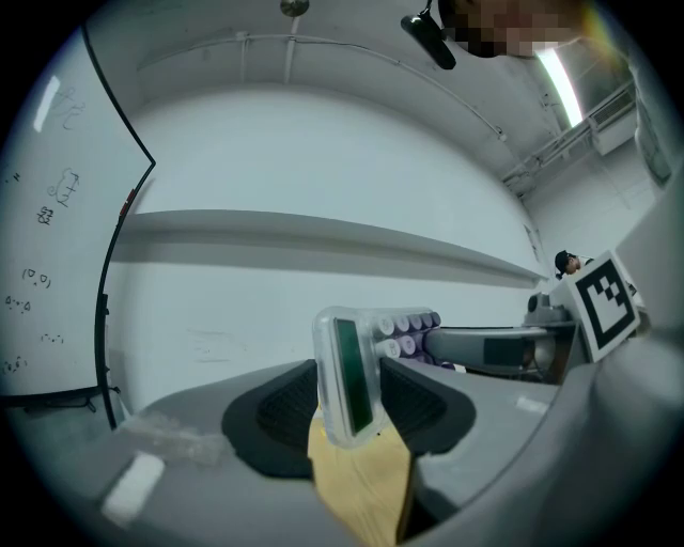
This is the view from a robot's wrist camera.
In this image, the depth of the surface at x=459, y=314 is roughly 80.6 cm.
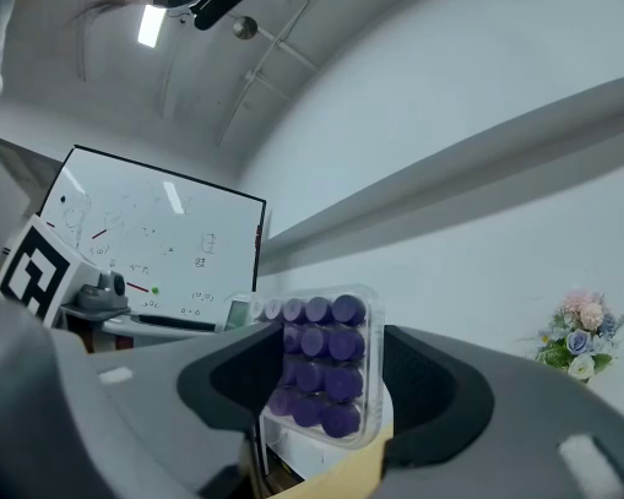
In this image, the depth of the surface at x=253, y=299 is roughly 13.7 cm.
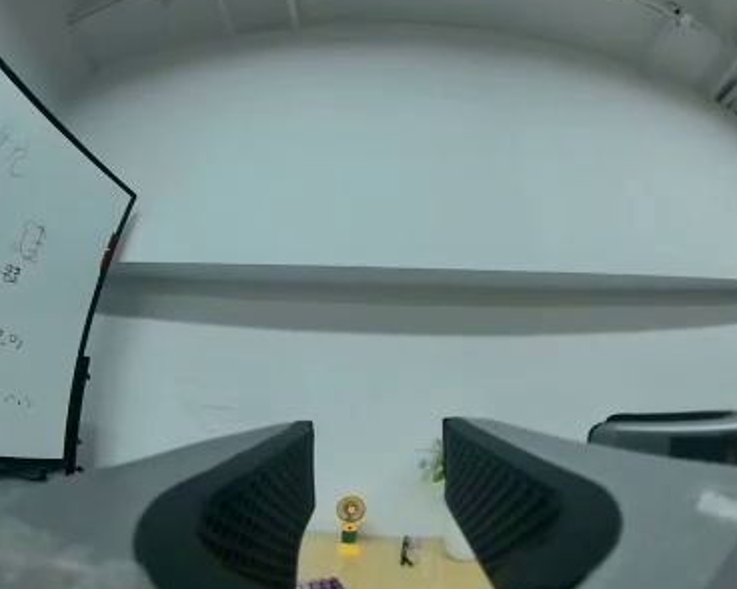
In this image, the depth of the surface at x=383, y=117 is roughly 101.5 cm.
